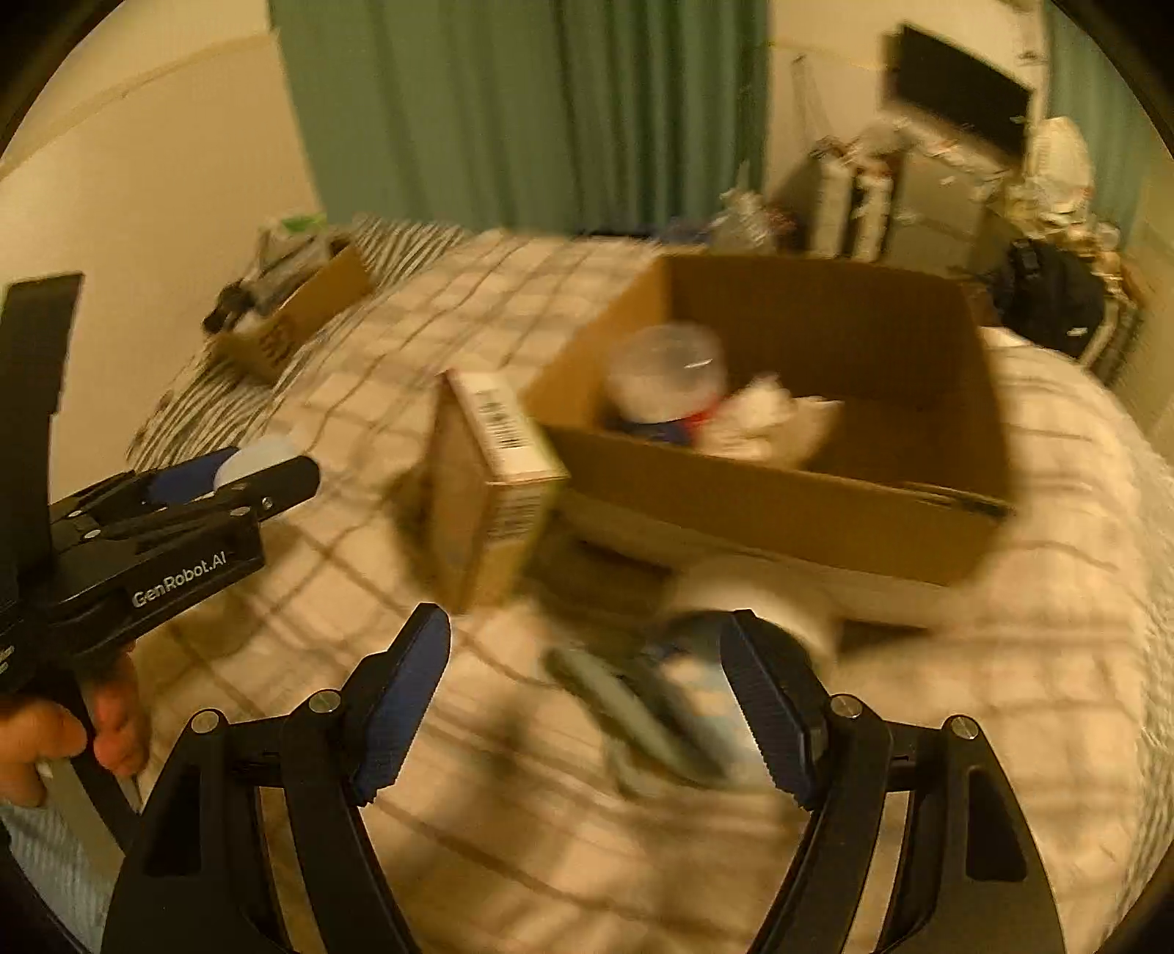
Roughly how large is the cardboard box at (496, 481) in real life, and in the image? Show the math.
True size ~ 11.1 cm
Edges: (492, 602), (500, 375)
Apparent size = sqrt((500 - 492)**2 + (602 - 375)**2) = 227 px
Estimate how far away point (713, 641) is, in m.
0.18
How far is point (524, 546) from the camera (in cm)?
20.0
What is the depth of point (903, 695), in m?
0.15
